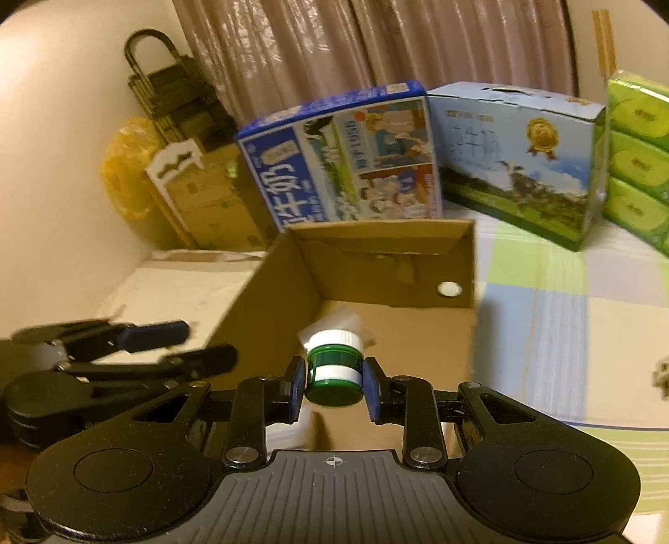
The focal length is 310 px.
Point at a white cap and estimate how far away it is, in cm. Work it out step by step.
Location: (340, 337)
Edges: (307, 341), (362, 341)
Apparent size = 362 − 307 = 55 px
Physical size ≈ 2.6 cm
Depth = focal length × physical size / apparent size = 310 × 2.6 / 55 = 14.7 cm
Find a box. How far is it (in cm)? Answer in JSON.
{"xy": [521, 155], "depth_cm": 34.3}
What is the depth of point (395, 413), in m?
0.093
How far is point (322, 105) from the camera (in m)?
0.389
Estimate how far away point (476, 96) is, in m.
0.350
